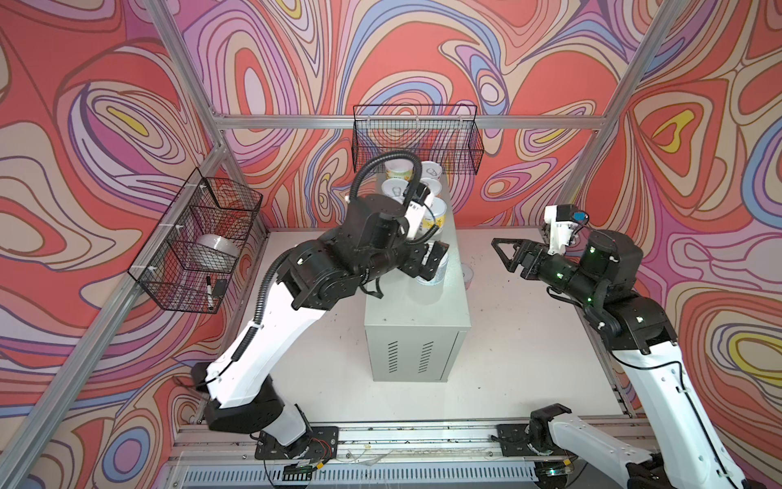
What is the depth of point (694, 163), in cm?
67.1
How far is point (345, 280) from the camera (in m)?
0.367
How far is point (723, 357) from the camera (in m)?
0.609
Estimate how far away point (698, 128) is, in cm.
66.0
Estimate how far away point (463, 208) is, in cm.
121.4
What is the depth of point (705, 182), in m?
0.642
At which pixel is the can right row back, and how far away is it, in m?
(468, 273), 1.024 m
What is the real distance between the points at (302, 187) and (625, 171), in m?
1.050
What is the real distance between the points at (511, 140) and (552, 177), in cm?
24.5
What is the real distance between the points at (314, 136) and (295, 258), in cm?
73.4
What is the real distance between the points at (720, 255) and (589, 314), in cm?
43.0
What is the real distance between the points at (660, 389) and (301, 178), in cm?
108.4
